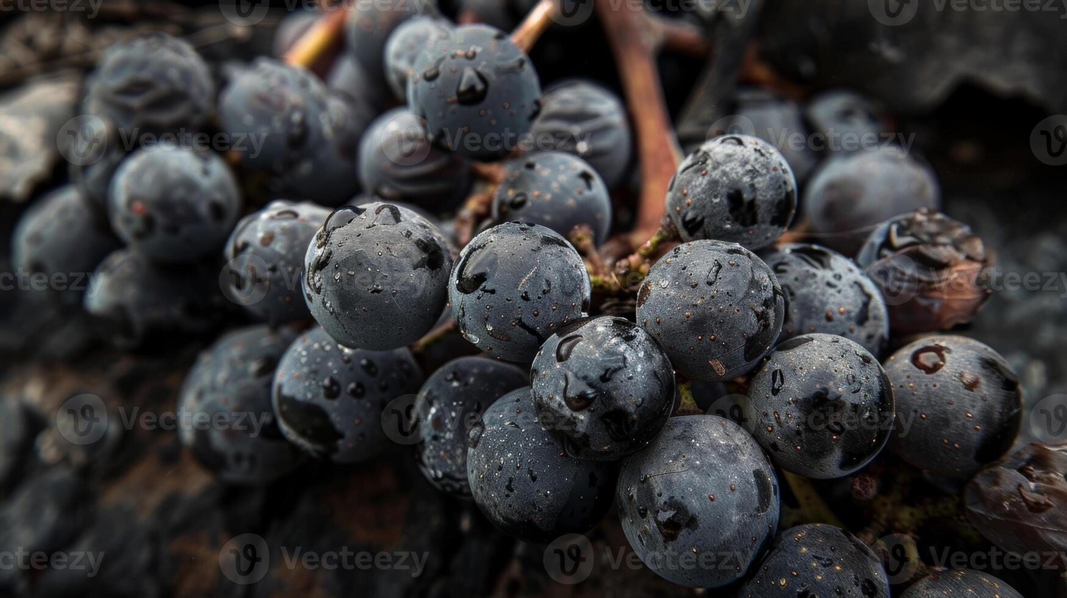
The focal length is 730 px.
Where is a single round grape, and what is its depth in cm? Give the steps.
Pixel: (699, 501)
Edge pixels: (695, 586), (701, 415)
Apparent size = √((701 - 695)² + (586 - 415)²) = 171 px
Real size ≈ 1.7 cm
Depth = focal length × real size / apparent size = 730 × 1.7 / 171 = 7.3 cm
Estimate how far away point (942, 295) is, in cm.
9.3
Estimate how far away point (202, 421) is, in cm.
10.3
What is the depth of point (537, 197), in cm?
9.2
